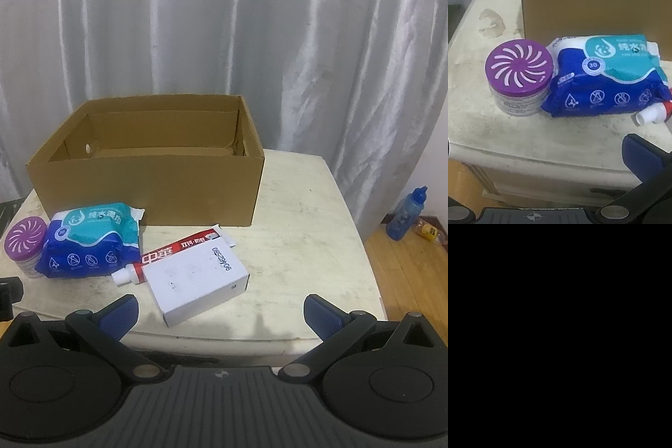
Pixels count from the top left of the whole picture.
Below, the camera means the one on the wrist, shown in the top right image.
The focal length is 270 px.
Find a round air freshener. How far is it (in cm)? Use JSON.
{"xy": [518, 80], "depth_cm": 23.6}
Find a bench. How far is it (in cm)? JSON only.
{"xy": [462, 64], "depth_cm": 30.7}
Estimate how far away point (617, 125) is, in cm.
25.2
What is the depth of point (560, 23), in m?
0.30
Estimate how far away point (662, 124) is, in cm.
25.1
